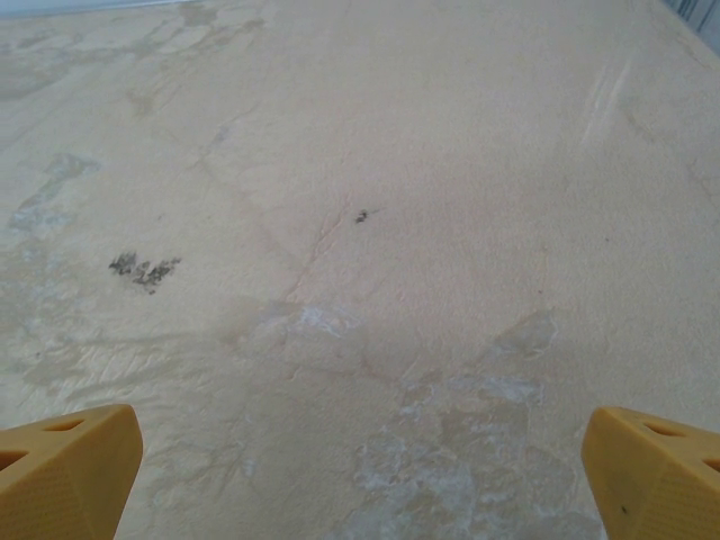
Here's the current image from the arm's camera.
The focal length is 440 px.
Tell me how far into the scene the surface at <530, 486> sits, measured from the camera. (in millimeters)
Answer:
136 mm
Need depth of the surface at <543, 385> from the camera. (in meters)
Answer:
0.154 m
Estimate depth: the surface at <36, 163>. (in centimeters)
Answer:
24.2 cm
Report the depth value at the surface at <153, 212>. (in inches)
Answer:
8.4 in
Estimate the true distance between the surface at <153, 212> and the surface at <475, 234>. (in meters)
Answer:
0.154 m
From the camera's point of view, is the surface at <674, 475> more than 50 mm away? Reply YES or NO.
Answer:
YES
